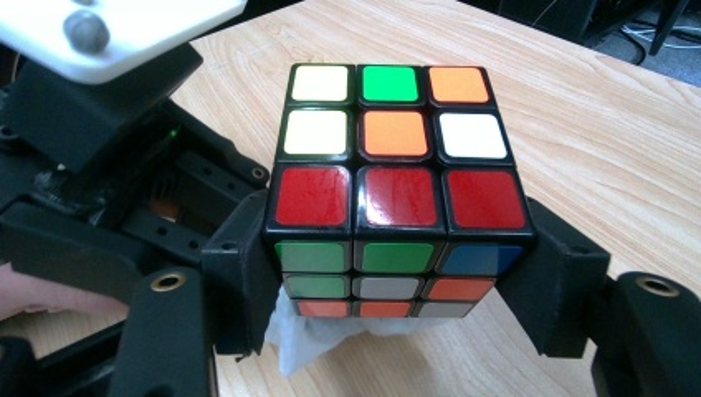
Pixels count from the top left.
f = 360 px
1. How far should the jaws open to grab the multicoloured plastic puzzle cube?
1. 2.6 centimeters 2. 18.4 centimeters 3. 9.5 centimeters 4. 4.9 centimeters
4
